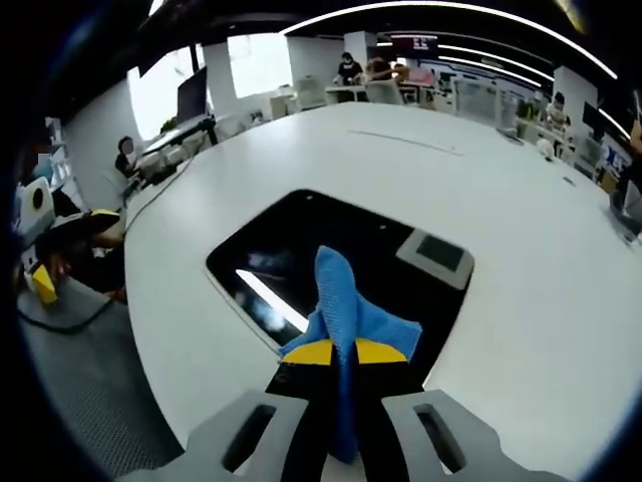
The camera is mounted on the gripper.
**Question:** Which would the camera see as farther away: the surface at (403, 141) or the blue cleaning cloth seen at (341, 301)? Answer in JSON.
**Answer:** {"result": "surface at (403, 141)"}

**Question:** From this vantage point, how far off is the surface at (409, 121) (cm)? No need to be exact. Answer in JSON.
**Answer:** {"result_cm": 59}

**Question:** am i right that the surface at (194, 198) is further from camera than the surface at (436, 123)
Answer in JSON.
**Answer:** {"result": false}

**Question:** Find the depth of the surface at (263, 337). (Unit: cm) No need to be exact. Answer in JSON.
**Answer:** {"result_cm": 14}

